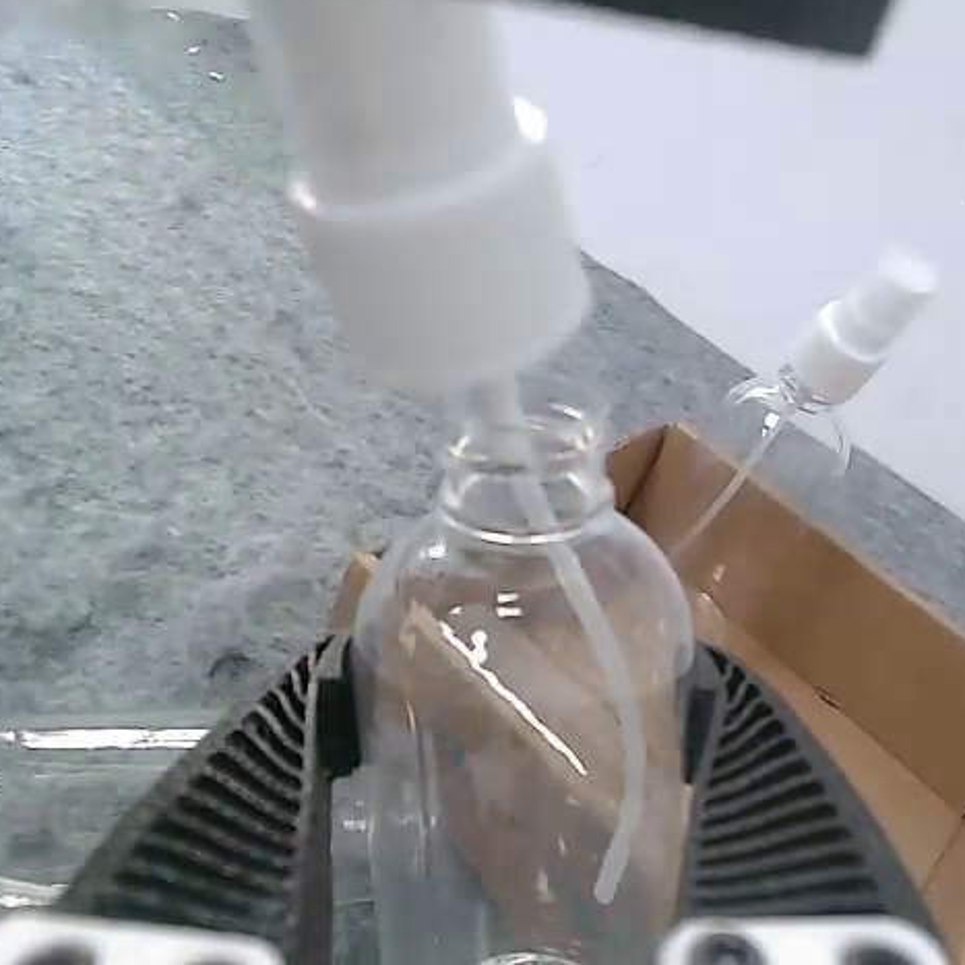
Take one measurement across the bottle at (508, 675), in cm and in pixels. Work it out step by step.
Actual size ~ 4.1 cm
Opposite edges: (356, 675), (685, 675)
Apparent size = 685 - 356 = 329 px
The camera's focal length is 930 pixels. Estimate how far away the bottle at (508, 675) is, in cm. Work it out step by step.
Depth = focal length * actual size / apparent size = 930 * 4.1 / 329 = 11.6 cm
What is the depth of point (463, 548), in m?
0.111
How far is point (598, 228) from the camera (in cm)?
58.6
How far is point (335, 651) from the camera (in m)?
0.122
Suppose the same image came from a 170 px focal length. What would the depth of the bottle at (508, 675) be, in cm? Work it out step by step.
Depth = focal length * actual size / apparent size = 170 * 4.1 / 329 = 2.1 cm
